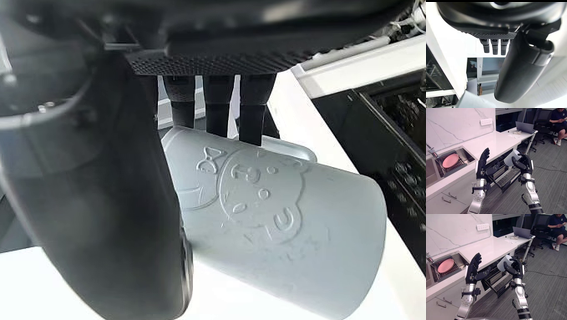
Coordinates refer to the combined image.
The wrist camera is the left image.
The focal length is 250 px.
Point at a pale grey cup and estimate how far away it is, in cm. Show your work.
Position in the image: (283, 229)
Edge pixels: (246, 282), (285, 154)
Size in the image = √((285 - 246)² + (282 - 154)²) = 134 px
Real size ≈ 5.4 cm
Distance = focal length · real size / size in the image = 250 · 5.4 / 134 = 10.1 cm
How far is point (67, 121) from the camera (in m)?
0.04
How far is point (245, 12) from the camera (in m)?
0.05
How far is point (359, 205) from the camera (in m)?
0.10
